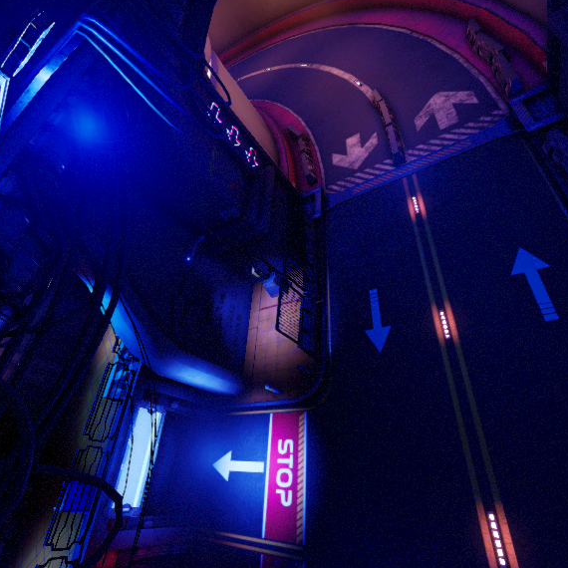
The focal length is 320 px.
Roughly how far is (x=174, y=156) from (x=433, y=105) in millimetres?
14825

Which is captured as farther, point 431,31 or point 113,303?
point 431,31

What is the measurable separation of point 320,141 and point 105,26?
65.0 feet

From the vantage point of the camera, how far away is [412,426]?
11194 millimetres

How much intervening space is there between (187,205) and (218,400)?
9733 mm

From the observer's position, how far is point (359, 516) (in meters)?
10.9

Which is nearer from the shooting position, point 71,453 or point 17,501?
point 17,501

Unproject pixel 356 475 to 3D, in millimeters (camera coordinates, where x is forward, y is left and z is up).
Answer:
(11467, -2519, -6707)

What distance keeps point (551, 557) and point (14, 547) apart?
18232mm

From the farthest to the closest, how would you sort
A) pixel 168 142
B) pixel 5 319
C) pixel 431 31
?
1. pixel 431 31
2. pixel 168 142
3. pixel 5 319

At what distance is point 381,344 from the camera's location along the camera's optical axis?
1314 centimetres

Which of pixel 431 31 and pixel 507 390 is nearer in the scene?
pixel 507 390

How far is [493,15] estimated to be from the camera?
54.4 ft

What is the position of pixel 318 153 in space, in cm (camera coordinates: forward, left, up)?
(2194, -237, 908)

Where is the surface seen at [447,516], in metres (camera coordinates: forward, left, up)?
(9.64, -4.77, -6.77)

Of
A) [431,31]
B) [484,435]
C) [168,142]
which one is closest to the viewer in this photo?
[484,435]

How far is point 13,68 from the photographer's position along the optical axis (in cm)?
306

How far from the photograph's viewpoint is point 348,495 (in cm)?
1132

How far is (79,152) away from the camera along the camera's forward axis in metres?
7.35

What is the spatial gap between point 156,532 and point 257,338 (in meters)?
8.70

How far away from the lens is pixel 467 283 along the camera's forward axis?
486 inches

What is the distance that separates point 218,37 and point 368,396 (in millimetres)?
50873

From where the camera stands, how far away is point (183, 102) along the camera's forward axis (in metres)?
12.2
